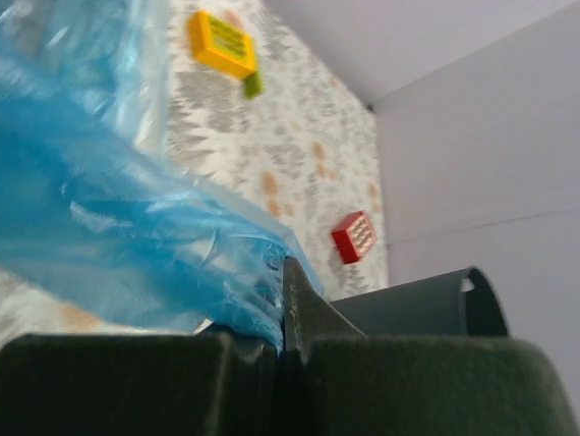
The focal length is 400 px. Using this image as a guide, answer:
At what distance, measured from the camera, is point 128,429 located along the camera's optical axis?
3.0 centimetres

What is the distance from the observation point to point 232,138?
0.57 metres

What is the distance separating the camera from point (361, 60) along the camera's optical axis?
934mm

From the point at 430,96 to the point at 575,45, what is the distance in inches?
11.21

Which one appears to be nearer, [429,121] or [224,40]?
[224,40]

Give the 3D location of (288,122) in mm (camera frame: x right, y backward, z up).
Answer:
(-3, -699, 166)

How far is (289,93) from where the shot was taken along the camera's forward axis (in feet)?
2.39

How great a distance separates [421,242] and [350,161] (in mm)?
225

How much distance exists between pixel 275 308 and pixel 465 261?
74.7 centimetres

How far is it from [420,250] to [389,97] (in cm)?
42.6

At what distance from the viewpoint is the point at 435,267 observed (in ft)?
2.61

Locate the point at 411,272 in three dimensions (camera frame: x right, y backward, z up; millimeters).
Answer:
(250, -822, -112)

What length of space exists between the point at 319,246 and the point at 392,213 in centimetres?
29.7

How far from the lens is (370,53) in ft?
2.99

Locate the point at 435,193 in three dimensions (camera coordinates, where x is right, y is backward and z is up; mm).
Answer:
(309, -851, 53)

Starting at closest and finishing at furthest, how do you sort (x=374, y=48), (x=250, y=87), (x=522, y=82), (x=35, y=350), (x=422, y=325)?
(x=35, y=350)
(x=422, y=325)
(x=250, y=87)
(x=522, y=82)
(x=374, y=48)

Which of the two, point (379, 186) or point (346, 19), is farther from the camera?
point (379, 186)

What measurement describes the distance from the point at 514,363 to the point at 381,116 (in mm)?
1046

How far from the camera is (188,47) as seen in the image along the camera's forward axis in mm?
552

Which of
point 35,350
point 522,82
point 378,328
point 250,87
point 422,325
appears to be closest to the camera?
point 35,350

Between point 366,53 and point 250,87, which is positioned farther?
point 366,53

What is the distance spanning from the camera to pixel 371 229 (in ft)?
2.50

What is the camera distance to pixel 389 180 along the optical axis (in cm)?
93.6
